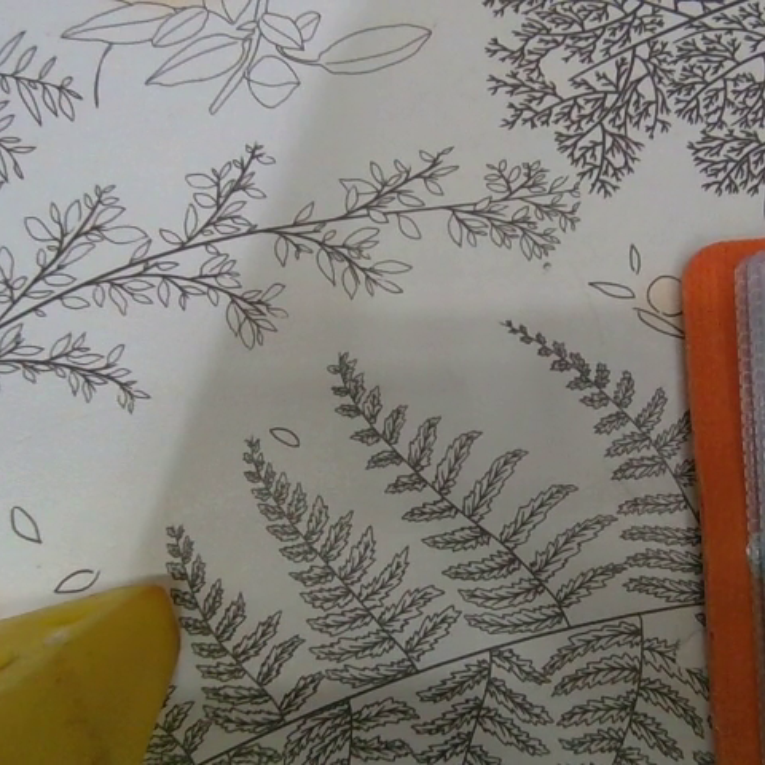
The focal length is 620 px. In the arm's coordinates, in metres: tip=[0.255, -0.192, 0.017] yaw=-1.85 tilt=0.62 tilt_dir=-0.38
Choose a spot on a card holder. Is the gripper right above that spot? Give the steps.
Card holder: at (717, 477)
Where the gripper would land: (480, 605)
Error right in the image ≈ 0.038 m
Error up in the image ≈ 0.019 m
Image right, in the arm's axes = (cos(yaw), sin(yaw)) = (cos(-1.85), sin(-1.85)) = (-0.276, -0.961)
Image up, in the arm's axes = (-sin(yaw), cos(yaw)) = (0.961, -0.276)
Move = error right · image right + error up · image up = 0.038 · (-0.276, -0.961) + 0.019 · (0.961, -0.276) = (0.008, -0.042) m
Goal = tip + move = (0.255, -0.192) + (0.008, -0.042) = (0.263, -0.234) m
Distance to move = √(0.008² + (-0.042)²) = 0.043 m
Lined up (within 0.02 m)? 0.043 ≥ 0.02, so no
